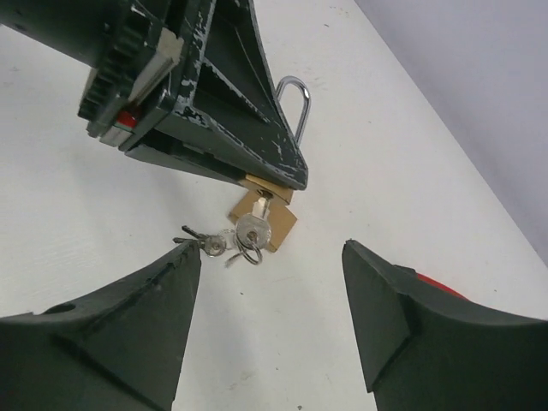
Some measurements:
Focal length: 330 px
the spot at (x=238, y=147) z-depth ... 13.1 cm.
lens-to-spot at (x=191, y=150) distance ... 15.0 cm.
the spot at (x=21, y=42) to the spot at (x=238, y=147) dist ... 32.1 cm.
range to the spot at (x=21, y=42) ... 31.5 cm.
viewer distance to the spot at (x=176, y=384) ... 11.6 cm.
distance from camera to the spot at (x=470, y=291) ... 41.6 cm.
the spot at (x=145, y=185) distance from viewpoint ... 30.2 cm.
